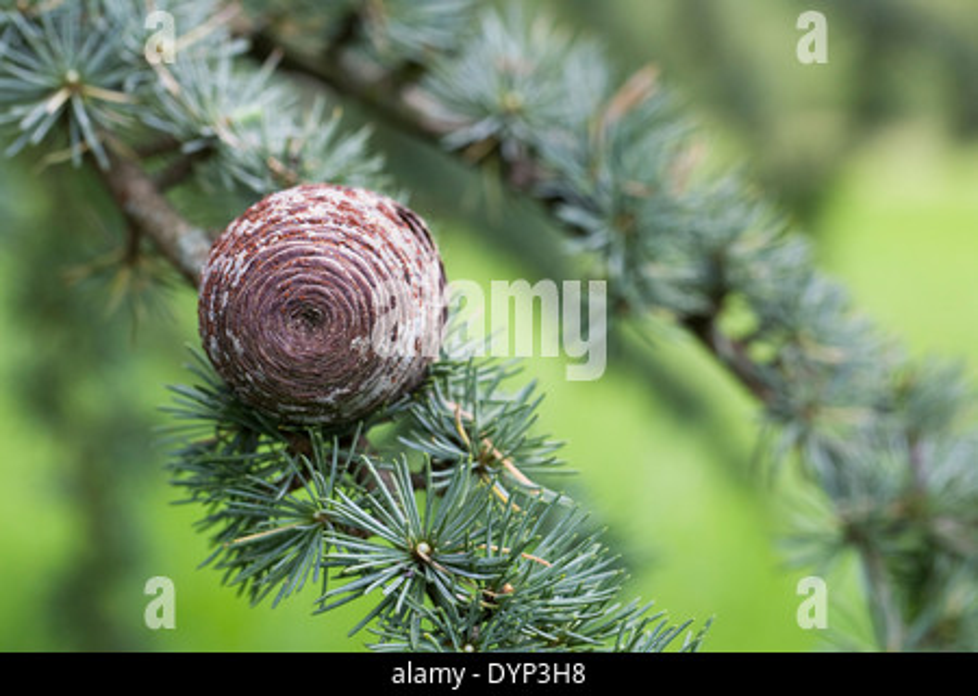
[INFO] the cone scale spiral physical width: 5.0 cm
[INFO] the cone scale spiral distance from viewpoint: 31.3 cm
